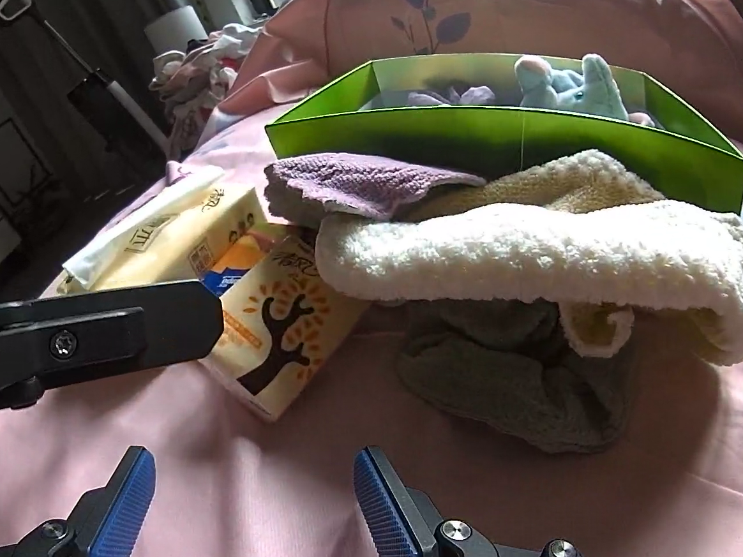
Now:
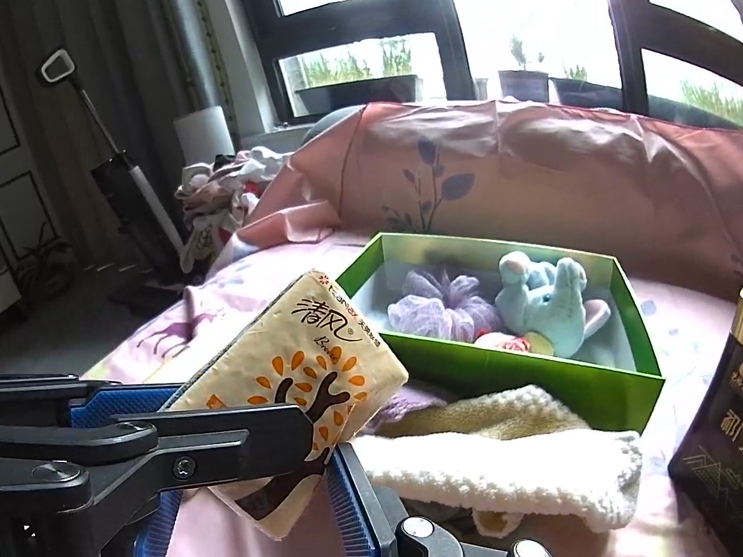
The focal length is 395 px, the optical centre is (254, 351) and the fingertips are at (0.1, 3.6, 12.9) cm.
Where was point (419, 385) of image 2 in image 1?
[441, 168]
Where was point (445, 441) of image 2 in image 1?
[496, 210]
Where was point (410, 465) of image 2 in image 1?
[451, 240]
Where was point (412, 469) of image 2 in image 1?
[454, 243]
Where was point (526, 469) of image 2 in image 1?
[629, 236]
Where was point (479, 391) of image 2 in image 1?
[524, 167]
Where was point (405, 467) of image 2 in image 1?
[443, 244]
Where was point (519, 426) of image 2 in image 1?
[594, 198]
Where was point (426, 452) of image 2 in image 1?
[470, 225]
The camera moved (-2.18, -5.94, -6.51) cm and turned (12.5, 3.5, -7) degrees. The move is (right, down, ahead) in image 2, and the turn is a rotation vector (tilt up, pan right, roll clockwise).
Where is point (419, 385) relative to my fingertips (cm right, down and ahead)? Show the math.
Same point in image 1: (441, 168)
Lens distortion: too large to triangulate
Depth ≈ 23.3 cm
Right of the camera ≈ 10.4 cm
Down from the camera ≈ 2.2 cm
From the fingertips = (right, down, depth) - fingertips = (10.4, 2.2, 23.3) - (0.1, 3.6, 12.9) = (10.3, -1.4, 10.4) cm
Would the fingertips close on that exact spot? no
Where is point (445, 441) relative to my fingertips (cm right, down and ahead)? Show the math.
Same point in image 1: (496, 210)
Lens distortion: too large to triangulate
Depth ≈ 18.3 cm
Right of the camera ≈ 9.9 cm
Down from the camera ≈ 4.7 cm
From the fingertips = (right, down, depth) - fingertips = (9.9, 4.7, 18.3) - (0.1, 3.6, 12.9) = (9.8, 1.1, 5.4) cm
Would the fingertips close on that exact spot? no
